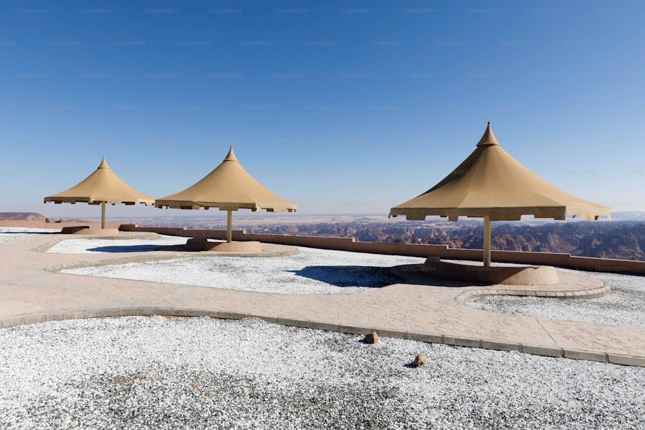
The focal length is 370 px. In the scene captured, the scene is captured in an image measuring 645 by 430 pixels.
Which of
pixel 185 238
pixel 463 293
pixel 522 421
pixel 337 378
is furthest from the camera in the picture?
pixel 185 238

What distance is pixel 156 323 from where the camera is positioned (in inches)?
251

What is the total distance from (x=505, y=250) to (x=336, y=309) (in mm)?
12151

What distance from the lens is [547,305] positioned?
337 inches

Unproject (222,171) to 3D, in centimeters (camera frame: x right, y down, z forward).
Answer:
(-519, -227, 1895)

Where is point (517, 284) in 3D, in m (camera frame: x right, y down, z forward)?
(5.38, 1.92, 10.10)

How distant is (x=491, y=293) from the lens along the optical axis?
938 cm

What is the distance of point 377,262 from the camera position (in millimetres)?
15781

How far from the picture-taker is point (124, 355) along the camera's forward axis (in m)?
4.99

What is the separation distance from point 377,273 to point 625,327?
7098mm

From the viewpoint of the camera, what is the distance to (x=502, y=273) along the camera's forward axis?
33.5 ft

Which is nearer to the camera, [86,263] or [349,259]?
[86,263]

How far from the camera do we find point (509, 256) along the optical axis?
16.3 meters

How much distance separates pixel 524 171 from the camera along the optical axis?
1177 centimetres

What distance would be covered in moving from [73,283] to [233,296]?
4.34 m

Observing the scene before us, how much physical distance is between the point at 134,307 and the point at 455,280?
27.4 ft

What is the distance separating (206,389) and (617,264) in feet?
51.8

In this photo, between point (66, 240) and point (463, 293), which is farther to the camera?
point (66, 240)

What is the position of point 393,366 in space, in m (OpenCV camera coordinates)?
(0.92, 1.98, 4.79)

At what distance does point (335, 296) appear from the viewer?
8.34 metres

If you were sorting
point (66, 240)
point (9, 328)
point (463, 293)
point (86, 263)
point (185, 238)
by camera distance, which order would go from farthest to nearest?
point (185, 238) → point (66, 240) → point (86, 263) → point (463, 293) → point (9, 328)

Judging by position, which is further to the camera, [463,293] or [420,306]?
[463,293]

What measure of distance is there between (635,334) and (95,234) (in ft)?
85.2
